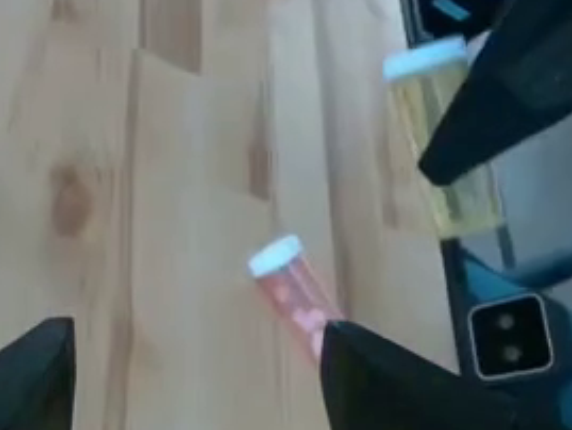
[request] Distance, point [135, 422] to point [217, 141]?
[A] 94 mm [B] 406 mm [C] 250 mm [D] 154 mm
[reply] D
[request] How far is it from point [224, 98] over to point [56, 13]?
[A] 60 mm [B] 100 mm
[reply] B
[request] Point [135, 422] nearer to the lens than point [56, 13]?
[A] Yes [B] No
[reply] A
[request] Compare the depth of point [217, 141] and point [207, 390]. Which is farther?
[A] point [207, 390] [B] point [217, 141]
[reply] B
[request] camera to point [224, 98] distance pls
[A] 374 mm [B] 174 mm
[reply] A
[request] Measure how far point [88, 15] and point [207, 390] are from each other.
[A] 317 mm [B] 188 mm
[reply] B
[request] please estimate depth for point [88, 15]
[A] 330 mm [B] 647 mm
[reply] A
